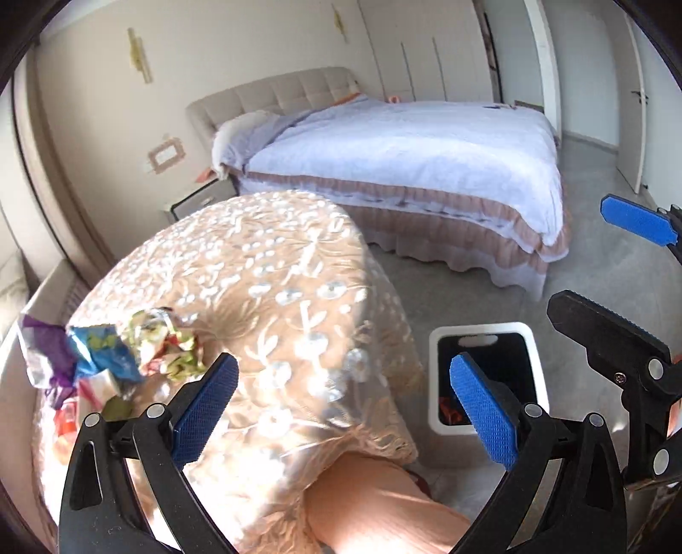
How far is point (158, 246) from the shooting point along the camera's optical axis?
19.66 inches

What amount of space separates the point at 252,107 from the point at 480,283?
2.055m

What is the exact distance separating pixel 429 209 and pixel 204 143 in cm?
171.5

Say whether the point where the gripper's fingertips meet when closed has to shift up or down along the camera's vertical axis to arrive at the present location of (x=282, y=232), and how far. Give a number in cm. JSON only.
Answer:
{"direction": "up", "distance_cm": 10.8}

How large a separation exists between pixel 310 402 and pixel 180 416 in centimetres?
10.2

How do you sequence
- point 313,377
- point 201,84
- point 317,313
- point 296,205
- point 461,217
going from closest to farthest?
point 313,377 < point 317,313 < point 296,205 < point 461,217 < point 201,84

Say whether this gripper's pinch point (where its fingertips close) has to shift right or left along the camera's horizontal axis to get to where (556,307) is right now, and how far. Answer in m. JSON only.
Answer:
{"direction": "right", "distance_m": 0.076}

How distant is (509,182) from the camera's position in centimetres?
56.0

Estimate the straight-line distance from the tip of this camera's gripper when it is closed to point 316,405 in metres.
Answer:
0.048

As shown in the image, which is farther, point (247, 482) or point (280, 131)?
point (280, 131)

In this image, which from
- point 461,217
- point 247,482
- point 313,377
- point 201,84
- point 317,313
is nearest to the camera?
point 247,482

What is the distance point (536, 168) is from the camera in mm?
501

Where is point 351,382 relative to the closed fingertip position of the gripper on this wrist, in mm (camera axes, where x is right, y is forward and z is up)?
(6, 36, -30)

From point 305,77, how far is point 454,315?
2494 millimetres

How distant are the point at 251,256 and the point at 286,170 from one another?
40.86 inches

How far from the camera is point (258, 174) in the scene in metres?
1.369

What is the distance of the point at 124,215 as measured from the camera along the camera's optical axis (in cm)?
133.6

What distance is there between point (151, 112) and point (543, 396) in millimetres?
2375

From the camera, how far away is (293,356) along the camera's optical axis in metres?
0.187

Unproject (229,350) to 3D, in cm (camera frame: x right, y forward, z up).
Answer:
(-9.9, 21.1, -5.7)

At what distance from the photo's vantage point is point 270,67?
5.552 ft

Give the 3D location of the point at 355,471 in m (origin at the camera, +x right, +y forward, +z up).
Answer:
(0.012, 0.196, -0.171)

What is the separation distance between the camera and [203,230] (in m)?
0.465

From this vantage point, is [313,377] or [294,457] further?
[313,377]

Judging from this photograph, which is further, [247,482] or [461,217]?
[461,217]

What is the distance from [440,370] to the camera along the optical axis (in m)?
0.419

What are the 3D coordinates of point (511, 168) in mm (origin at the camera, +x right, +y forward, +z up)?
(449, 538, 310)
